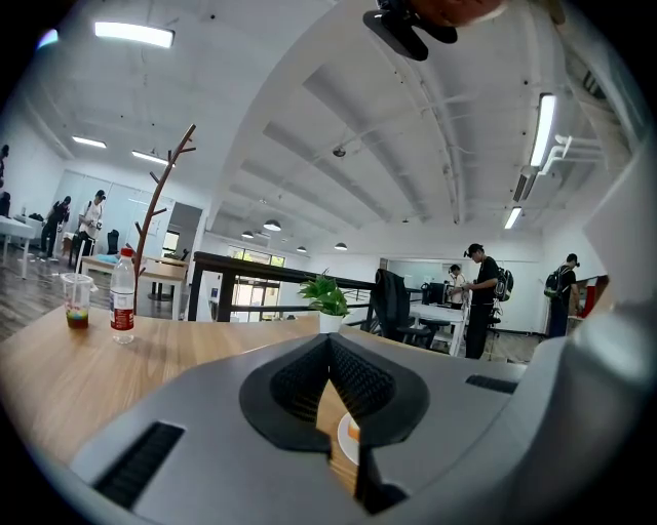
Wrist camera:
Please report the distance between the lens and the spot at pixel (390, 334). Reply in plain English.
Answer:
About 124 cm from the camera.
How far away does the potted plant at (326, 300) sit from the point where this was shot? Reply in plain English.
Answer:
It's 63 cm away.
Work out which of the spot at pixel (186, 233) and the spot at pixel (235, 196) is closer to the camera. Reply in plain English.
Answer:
The spot at pixel (186, 233) is nearer the lens.
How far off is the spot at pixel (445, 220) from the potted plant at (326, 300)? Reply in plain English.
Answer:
I get 600 cm.
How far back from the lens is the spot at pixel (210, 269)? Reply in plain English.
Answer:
It's about 62 cm away.
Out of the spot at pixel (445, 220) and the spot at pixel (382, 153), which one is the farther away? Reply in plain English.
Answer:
That's the spot at pixel (445, 220).
